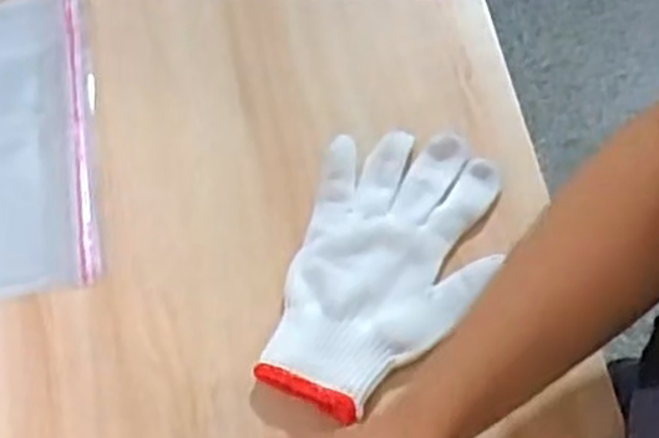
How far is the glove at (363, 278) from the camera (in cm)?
55.3
